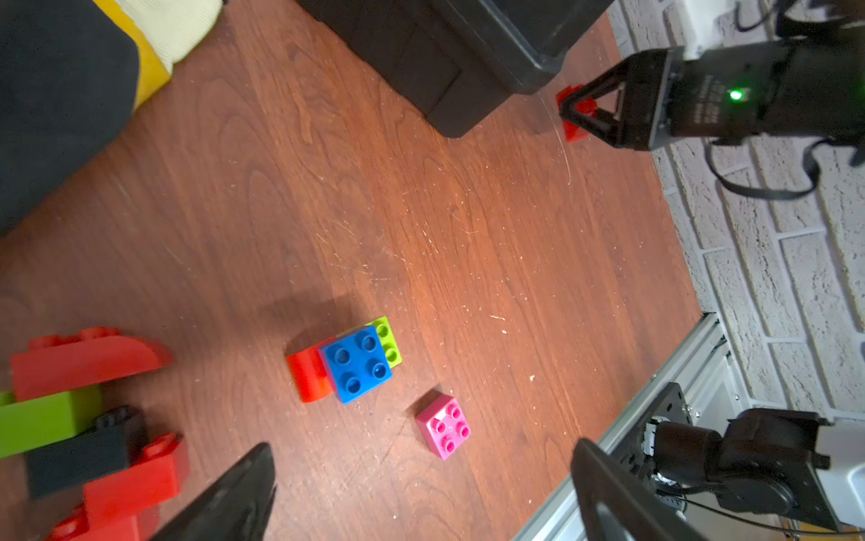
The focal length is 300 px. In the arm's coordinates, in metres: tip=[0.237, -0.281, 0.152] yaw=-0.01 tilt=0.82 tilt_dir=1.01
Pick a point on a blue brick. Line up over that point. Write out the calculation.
Blue brick: pixel (356, 363)
Going straight down, the gripper lands at: (351, 404)
Error right in the picture ≈ 0.001 m
Error up in the picture ≈ 0.021 m
Picture right, in the arm's axes = (cos(yaw), sin(yaw)) = (cos(-0.01), sin(-0.01)) = (1.000, -0.010)
Picture up, in the arm's axes = (-sin(yaw), cos(yaw)) = (0.010, 1.000)
Move = error right · picture right + error up · picture up = 0.001 · (1.000, -0.010) + 0.021 · (0.010, 1.000) = (0.001, 0.021) m
Target = tip + move = (0.237, -0.281) + (0.001, 0.021) = (0.238, -0.260) m
Distance to move = √(0.001² + 0.021²) = 0.021 m
Lined up already (within 0.02 m)? 0.021 ≥ 0.02, so no
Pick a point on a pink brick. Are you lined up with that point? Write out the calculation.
Pink brick: pixel (443, 426)
Going straight down, the gripper lands at: (351, 404)
Error right in the picture ≈ 0.083 m
Error up in the picture ≈ -0.027 m
Picture right, in the arm's axes = (cos(yaw), sin(yaw)) = (cos(-0.01), sin(-0.01)) = (1.000, -0.010)
Picture up, in the arm's axes = (-sin(yaw), cos(yaw)) = (0.010, 1.000)
Move = error right · picture right + error up · picture up = 0.083 · (1.000, -0.010) + (-0.027) · (0.010, 1.000) = (0.083, -0.028) m
Target = tip + move = (0.237, -0.281) + (0.083, -0.028) = (0.320, -0.309) m
Distance to move = √(0.083² + (-0.028)²) = 0.088 m
Lined up (within 0.02 m)? 0.088 ≥ 0.02, so no
